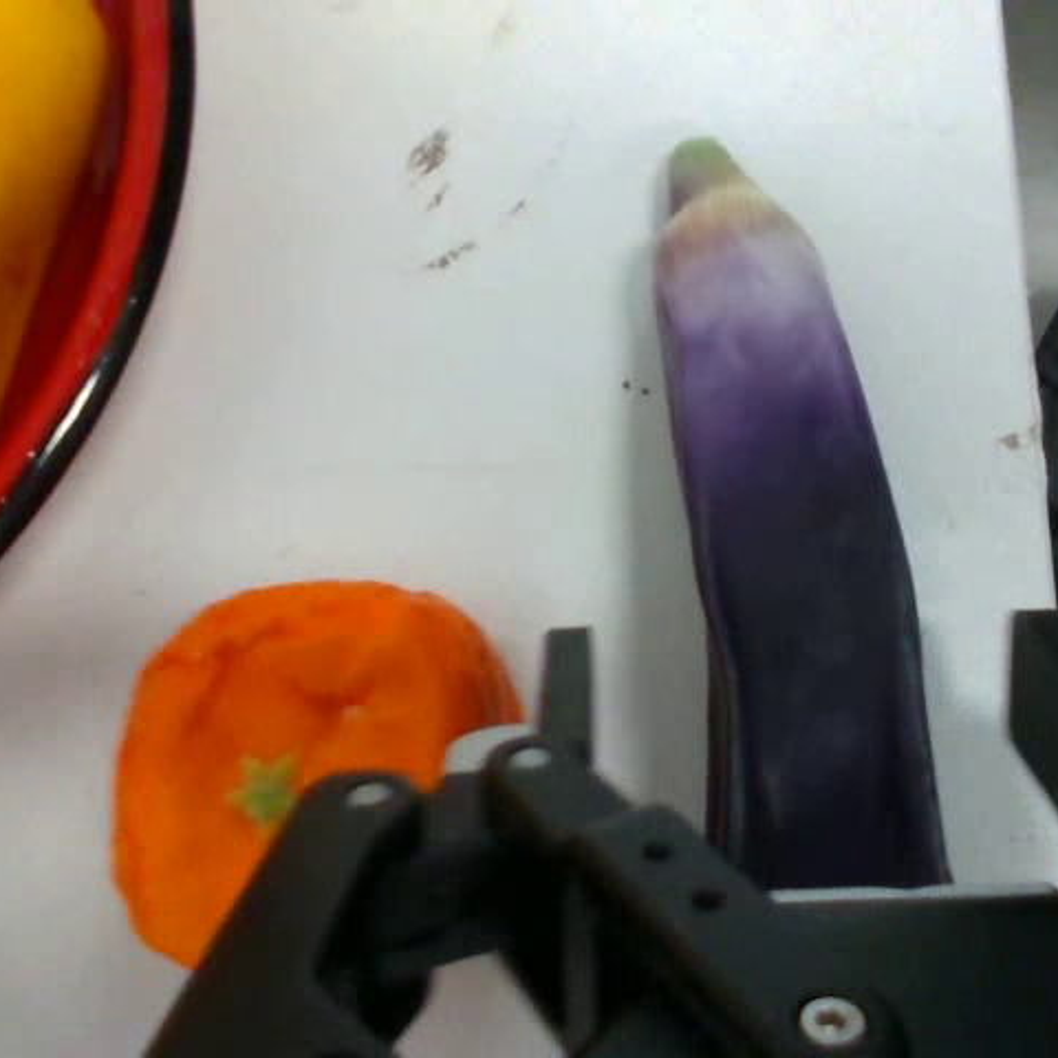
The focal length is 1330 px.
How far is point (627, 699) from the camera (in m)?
0.229
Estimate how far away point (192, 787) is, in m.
0.159
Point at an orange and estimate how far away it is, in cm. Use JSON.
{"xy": [289, 739], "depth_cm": 16.0}
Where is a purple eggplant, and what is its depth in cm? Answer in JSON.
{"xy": [796, 574], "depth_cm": 20.7}
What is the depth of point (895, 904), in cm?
11.7
